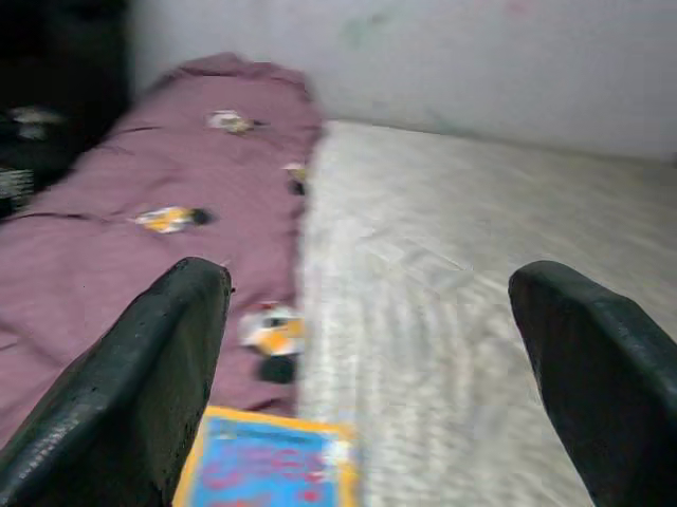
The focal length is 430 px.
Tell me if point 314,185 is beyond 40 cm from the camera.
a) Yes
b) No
a
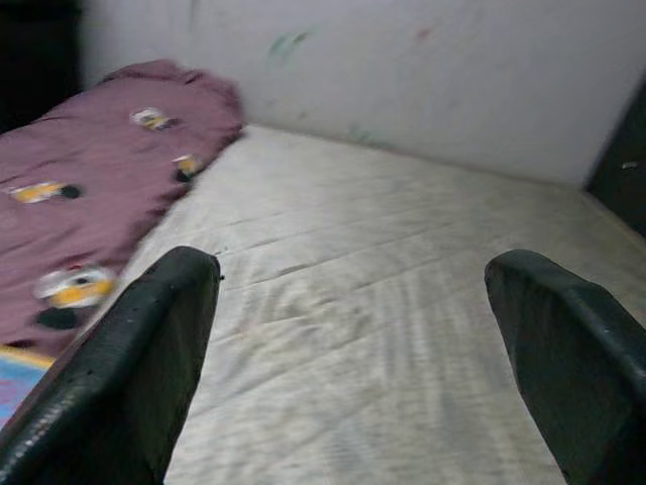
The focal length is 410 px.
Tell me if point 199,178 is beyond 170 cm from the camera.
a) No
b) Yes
a
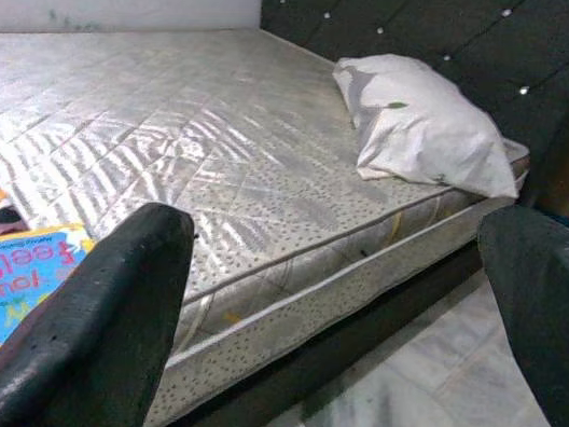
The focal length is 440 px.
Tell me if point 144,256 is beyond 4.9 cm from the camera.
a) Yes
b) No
a
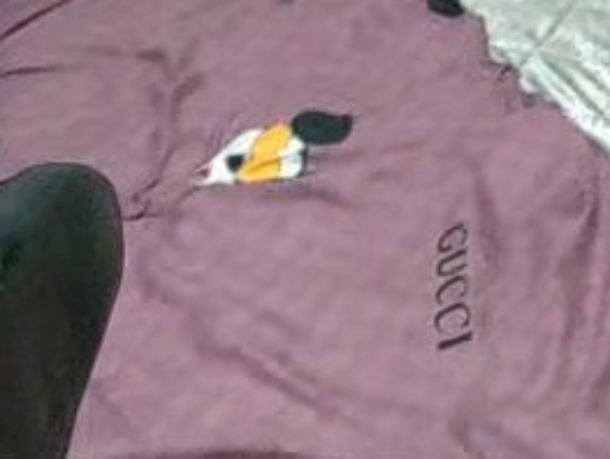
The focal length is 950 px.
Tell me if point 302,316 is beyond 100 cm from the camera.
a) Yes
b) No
b
